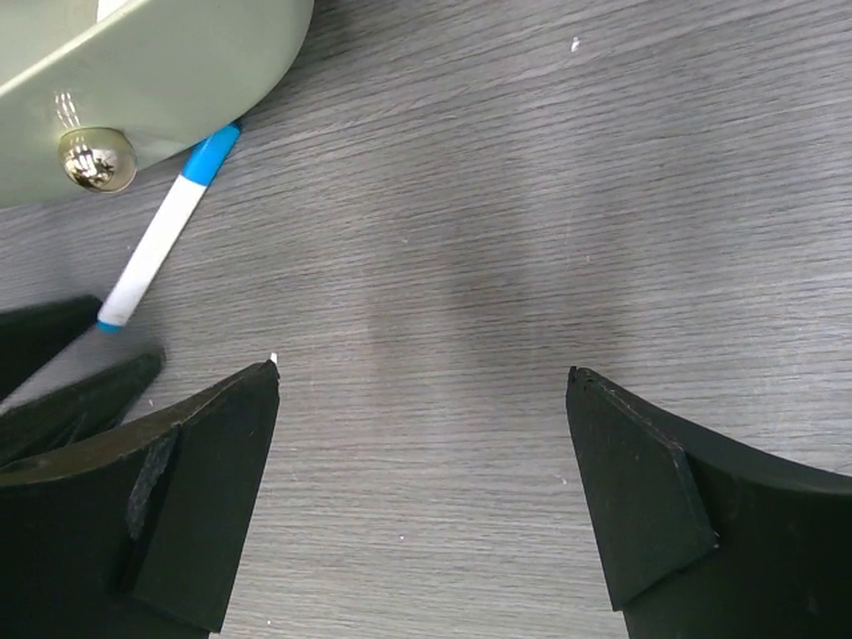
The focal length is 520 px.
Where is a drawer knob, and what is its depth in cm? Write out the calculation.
Position in the image: (83, 159)
Opposite edges: (97, 128), (97, 191)
Size in the image = 191 - 128 = 63 px
Actual size ≈ 2.0 cm
Distance from the camera = focal length * actual size / size in the image = 520 * 2.0 / 63 = 16.5 cm
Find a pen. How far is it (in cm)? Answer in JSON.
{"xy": [160, 246], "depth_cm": 24.0}
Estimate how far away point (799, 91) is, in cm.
15.8
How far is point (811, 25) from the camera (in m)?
0.155
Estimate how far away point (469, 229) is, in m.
0.197
